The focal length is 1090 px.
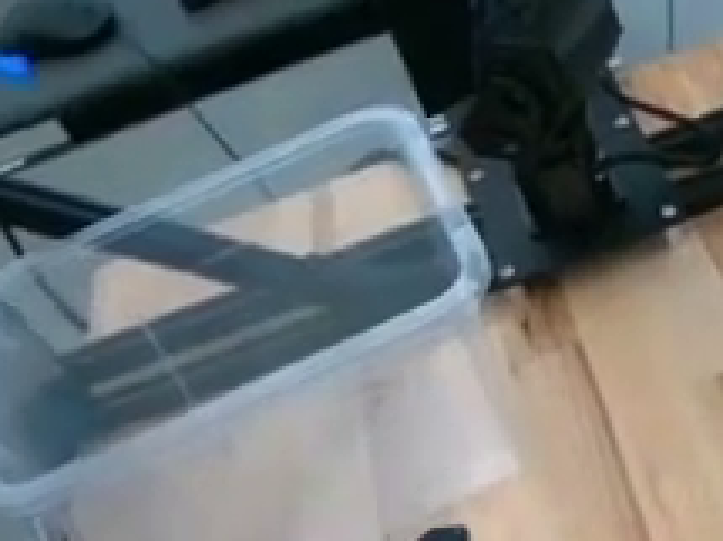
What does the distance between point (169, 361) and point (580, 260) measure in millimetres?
261

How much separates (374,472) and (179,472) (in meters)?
0.098

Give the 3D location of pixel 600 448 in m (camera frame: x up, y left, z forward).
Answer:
(-0.097, -0.131, 0.580)

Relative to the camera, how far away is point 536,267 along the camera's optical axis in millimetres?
685

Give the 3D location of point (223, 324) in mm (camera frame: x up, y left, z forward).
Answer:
(-35, 81, 699)

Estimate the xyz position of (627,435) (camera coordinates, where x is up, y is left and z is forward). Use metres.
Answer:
(-0.090, -0.146, 0.580)

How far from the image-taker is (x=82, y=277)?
671 mm

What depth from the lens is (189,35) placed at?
0.992 metres

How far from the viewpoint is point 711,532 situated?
1.690 feet

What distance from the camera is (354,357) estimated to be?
1.625 ft

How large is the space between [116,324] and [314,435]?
20.3 centimetres

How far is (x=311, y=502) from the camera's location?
0.566 metres

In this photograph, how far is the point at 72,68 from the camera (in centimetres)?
102.9

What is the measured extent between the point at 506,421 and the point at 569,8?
22.6cm

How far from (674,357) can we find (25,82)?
67.5cm

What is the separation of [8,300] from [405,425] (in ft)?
0.793

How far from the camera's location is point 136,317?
687mm

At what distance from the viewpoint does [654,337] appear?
0.625m
